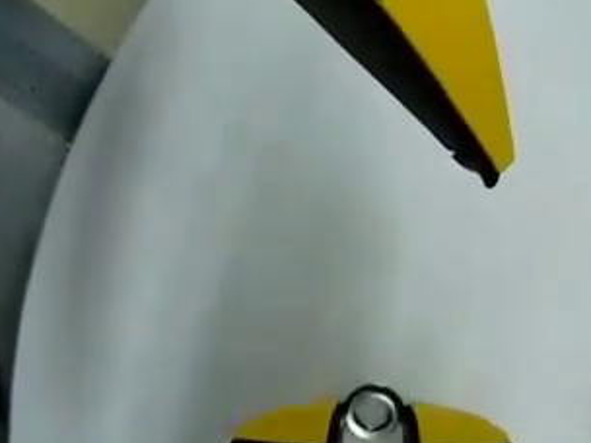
camera distance: the spot at pixel (179, 6) less than the spot at pixel (273, 360)? True or false?

False.

I'd like to know the distance between the spot at pixel (343, 204) and the spot at pixel (273, 360). Use cm. Digits only.

5.7

Using depth, how far is the spot at pixel (485, 55) from the spot at pixel (102, 274)? Use cm. Digits only.

14.5

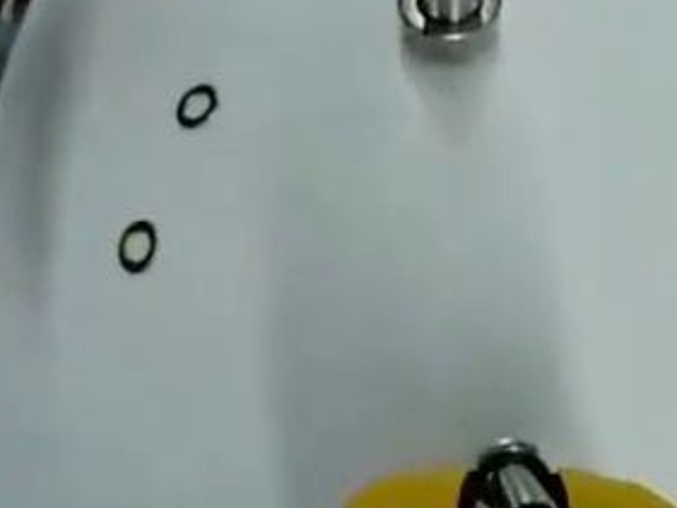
camera distance: the spot at pixel (162, 162) less than the spot at pixel (651, 287)? True or false?

False.

I'd like to know the distance between the spot at pixel (497, 83) and the spot at pixel (162, 162). Use cm. Digits only.

12.7

Using depth, how far is the spot at pixel (316, 188) from the spot at pixel (651, 287)? Use cm. Digits only.

11.1

